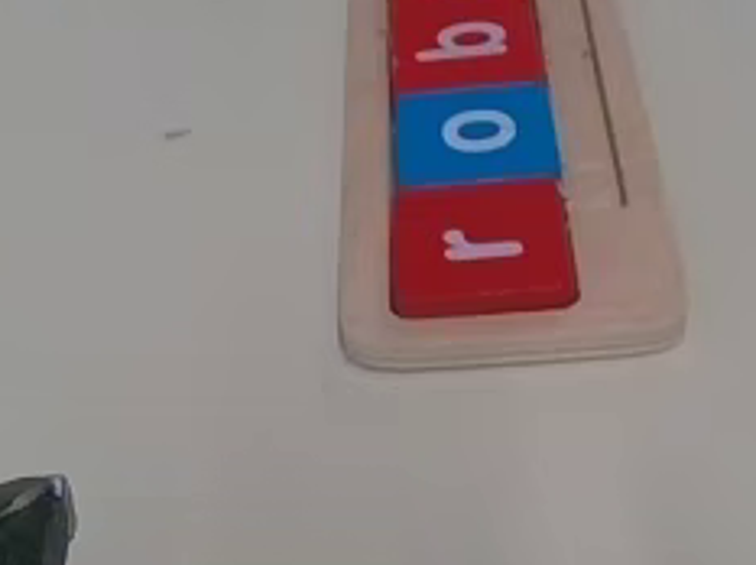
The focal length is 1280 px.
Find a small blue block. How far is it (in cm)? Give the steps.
Location: (452, 134)
Opposite edges: (395, 142), (553, 129)
Apparent size = √((553 − 395)² + (142 − 129)²) = 159 px
True size ≈ 2.9 cm
Distance = focal length × true size / apparent size = 1280 × 2.9 / 159 = 23.3 cm
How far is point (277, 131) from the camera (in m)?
0.252
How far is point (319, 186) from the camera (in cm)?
24.0
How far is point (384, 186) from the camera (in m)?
0.233
